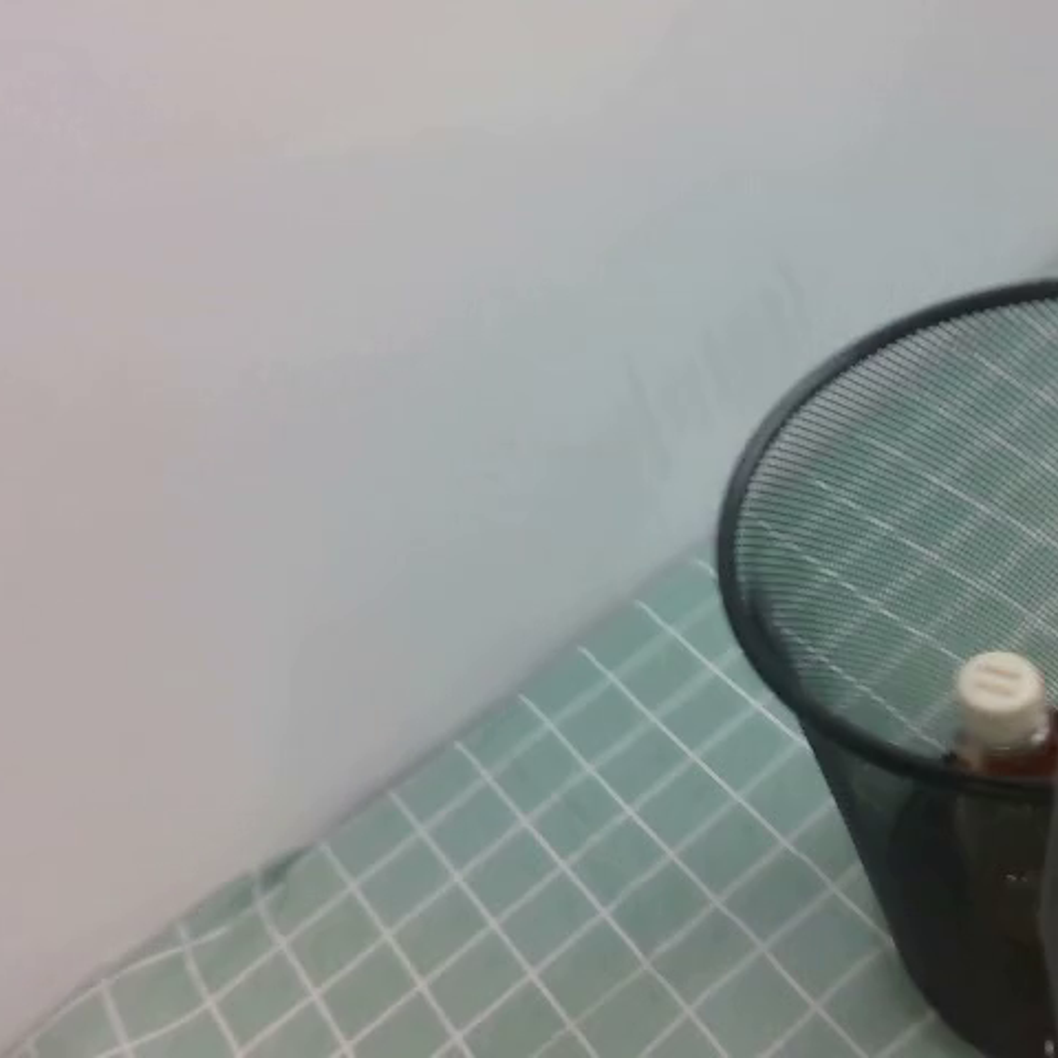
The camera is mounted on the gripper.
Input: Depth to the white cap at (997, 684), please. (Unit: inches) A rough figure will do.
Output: 19 inches
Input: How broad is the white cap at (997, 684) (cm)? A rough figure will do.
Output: 3 centimeters
